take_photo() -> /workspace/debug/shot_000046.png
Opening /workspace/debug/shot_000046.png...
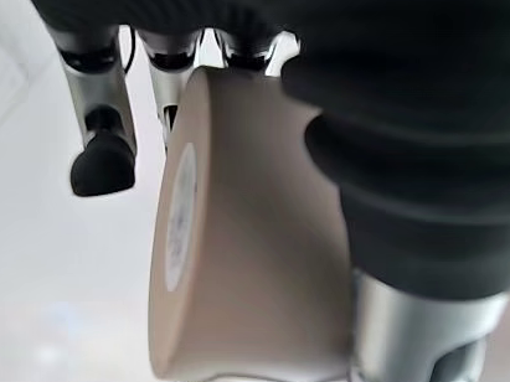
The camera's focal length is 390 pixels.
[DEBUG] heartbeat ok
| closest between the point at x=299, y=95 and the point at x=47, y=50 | the point at x=299, y=95 |
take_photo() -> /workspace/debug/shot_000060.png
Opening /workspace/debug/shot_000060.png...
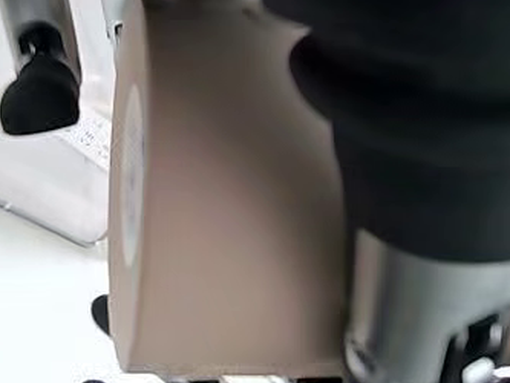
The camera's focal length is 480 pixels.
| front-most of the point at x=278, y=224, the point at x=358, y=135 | the point at x=358, y=135 |
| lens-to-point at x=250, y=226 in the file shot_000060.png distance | 8.5 centimetres |
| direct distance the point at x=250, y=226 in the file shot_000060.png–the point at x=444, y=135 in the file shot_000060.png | 3.8 centimetres |
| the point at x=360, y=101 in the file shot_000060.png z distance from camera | 6.0 centimetres |
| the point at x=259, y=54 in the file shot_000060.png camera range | 8.8 centimetres |
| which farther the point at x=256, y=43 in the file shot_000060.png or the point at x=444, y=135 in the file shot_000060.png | the point at x=256, y=43 in the file shot_000060.png |
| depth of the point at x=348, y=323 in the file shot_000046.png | 8.7 centimetres |
